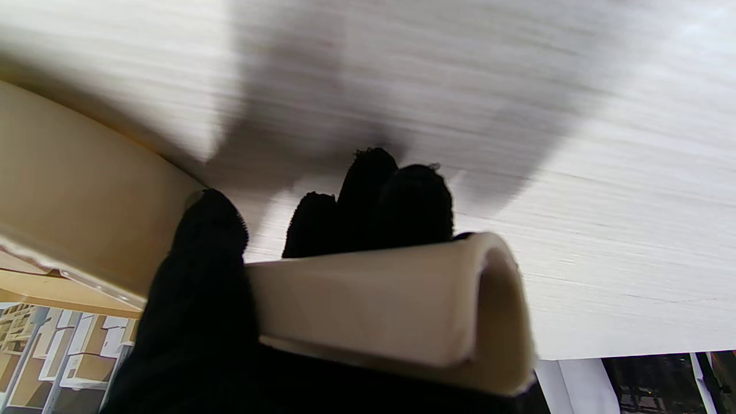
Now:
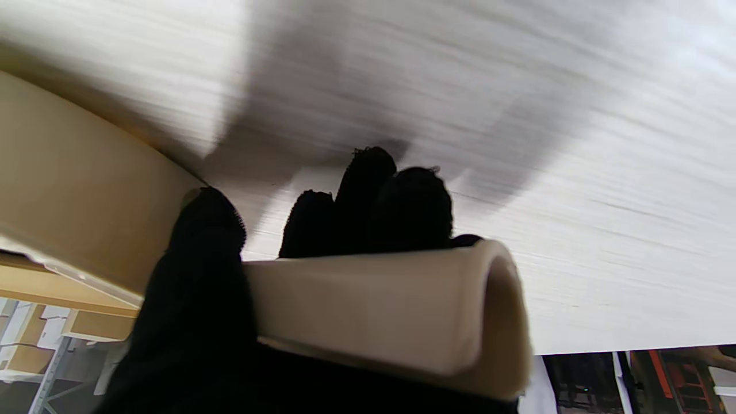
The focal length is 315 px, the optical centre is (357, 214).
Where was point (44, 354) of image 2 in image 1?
[107, 362]
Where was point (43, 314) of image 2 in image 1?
[105, 324]
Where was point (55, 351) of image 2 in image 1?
[116, 359]
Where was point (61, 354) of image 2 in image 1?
[122, 362]
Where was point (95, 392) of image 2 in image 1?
hidden
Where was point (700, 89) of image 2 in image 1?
out of view
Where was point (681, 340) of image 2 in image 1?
out of view
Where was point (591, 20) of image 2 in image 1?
out of view
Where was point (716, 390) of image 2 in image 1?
out of view
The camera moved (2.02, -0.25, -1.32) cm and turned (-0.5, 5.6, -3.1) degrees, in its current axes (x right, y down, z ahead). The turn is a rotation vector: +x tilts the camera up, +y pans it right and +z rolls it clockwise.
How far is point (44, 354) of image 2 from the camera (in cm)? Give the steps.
Match in image 1: (107, 362)
Lens distortion: small
Without the rotation = (107, 362) rotated by (0.5, -5.6, 3.1) degrees = (45, 356)
Disparity in y = 356 - 354 = 2 px, too small to triangulate
Depth by eye ≈ 62.0 cm
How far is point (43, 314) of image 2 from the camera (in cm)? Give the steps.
Match in image 1: (105, 324)
Lens distortion: small
Without the rotation = (105, 324) rotated by (0.5, -5.6, 3.1) degrees = (45, 315)
Disparity in x = 45 - 43 = 2 px, too small to triangulate
Depth by eye ≈ 64.1 cm
